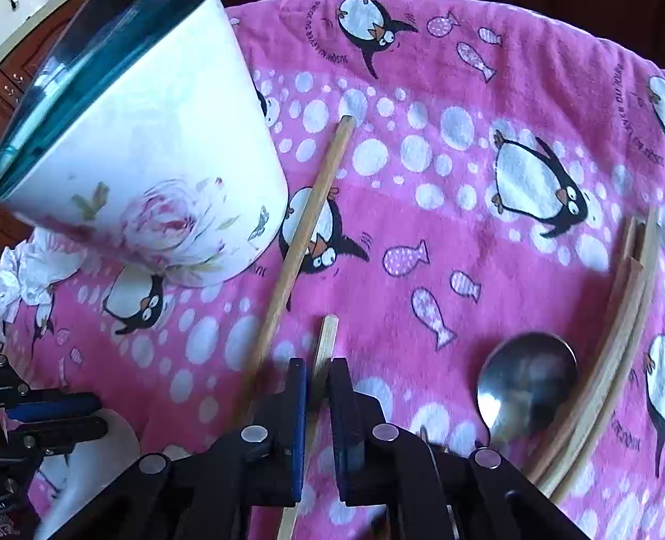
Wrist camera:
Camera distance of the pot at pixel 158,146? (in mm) It's roughly 79 mm from the lens.
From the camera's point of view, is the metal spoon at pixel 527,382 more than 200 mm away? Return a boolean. False
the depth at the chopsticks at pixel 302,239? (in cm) The depth is 15.2 cm.
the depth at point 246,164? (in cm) Somewhere near 11.9 cm.
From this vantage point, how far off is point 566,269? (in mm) 117 mm or so.
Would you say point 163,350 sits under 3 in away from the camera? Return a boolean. False
